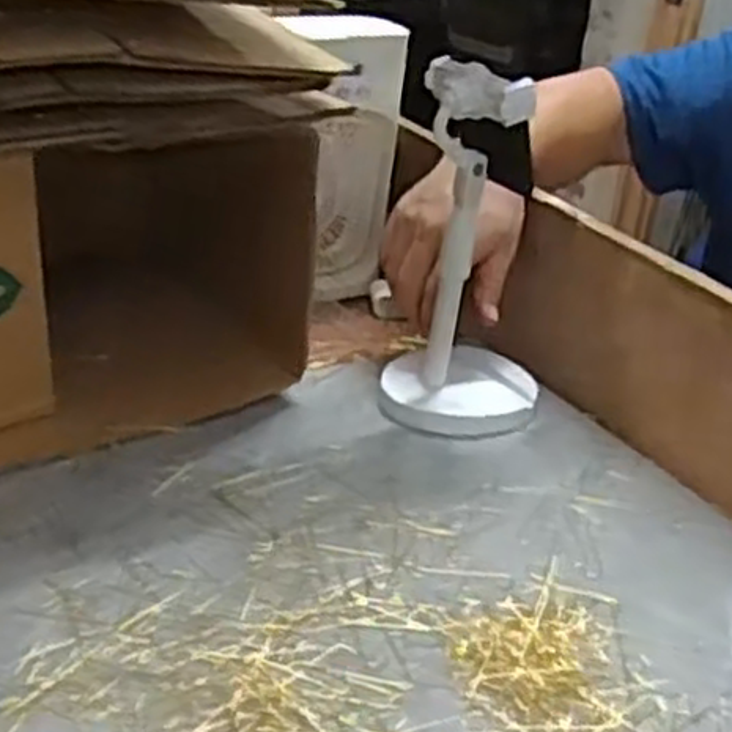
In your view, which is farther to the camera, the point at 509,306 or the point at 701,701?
the point at 509,306

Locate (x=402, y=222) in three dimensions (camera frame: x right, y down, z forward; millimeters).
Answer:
(29, -115, 878)

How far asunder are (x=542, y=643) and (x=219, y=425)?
0.310m

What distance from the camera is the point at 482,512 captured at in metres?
0.751

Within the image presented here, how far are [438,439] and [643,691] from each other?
0.277 metres

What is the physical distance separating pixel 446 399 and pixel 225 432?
0.172 meters

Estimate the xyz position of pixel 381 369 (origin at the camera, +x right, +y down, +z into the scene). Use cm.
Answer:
(1.3, 0.3, 89.3)

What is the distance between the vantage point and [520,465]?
82.1cm

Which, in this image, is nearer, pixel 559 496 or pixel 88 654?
pixel 88 654

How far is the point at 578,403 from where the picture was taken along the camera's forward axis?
0.901 m

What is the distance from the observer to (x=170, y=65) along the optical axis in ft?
2.138

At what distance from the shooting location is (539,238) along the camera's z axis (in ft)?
2.933

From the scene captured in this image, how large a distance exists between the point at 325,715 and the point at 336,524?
0.168 m

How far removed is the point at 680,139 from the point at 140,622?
0.731 meters

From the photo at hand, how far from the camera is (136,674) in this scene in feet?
1.910

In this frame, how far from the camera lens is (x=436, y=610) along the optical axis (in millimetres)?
647

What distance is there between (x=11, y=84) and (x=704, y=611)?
51.9cm

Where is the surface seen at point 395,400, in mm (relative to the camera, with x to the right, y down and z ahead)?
(23, 27, 846)

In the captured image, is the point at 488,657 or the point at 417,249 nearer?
the point at 488,657

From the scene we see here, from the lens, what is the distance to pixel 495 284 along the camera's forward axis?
872mm

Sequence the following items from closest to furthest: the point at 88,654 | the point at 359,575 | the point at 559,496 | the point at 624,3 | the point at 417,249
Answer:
the point at 88,654
the point at 359,575
the point at 559,496
the point at 417,249
the point at 624,3

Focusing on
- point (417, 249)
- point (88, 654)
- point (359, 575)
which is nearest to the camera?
point (88, 654)

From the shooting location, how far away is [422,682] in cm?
60.0
